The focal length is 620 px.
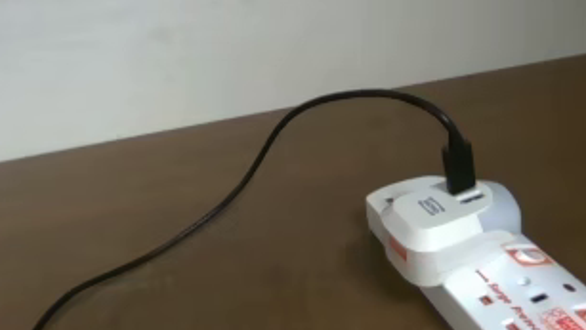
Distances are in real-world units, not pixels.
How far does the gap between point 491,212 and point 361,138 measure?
0.23 meters

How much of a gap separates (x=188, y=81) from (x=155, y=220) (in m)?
0.18

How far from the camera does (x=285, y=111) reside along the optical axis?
2.037 feet

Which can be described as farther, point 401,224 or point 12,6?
point 12,6

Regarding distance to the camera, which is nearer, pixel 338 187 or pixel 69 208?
pixel 338 187

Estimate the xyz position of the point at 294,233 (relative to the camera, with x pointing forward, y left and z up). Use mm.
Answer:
(436, -1, -48)

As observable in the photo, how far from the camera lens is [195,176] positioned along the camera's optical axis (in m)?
0.53

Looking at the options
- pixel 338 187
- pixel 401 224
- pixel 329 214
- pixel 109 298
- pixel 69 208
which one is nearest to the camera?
pixel 401 224

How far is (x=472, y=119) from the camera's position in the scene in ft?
1.79

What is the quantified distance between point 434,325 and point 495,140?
0.21 metres

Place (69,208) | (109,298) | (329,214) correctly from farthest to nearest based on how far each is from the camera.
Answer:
(69,208) > (329,214) > (109,298)

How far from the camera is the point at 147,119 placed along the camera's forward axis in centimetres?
62.1

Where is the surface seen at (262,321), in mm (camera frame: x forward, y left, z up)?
(363, 18, -92)

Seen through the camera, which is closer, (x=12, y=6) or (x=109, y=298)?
(x=109, y=298)

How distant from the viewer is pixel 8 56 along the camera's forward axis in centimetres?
58.0

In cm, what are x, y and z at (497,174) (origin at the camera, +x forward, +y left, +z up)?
(46.2, -14.9, -0.7)

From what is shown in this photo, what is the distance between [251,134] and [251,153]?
0.04 m

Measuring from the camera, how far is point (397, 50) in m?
0.61

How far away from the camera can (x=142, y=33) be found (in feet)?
1.91

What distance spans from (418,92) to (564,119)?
140 millimetres

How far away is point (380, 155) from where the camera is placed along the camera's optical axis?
0.51m

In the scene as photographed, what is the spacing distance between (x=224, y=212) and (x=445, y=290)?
20.3cm

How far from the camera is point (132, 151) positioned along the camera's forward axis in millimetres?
599
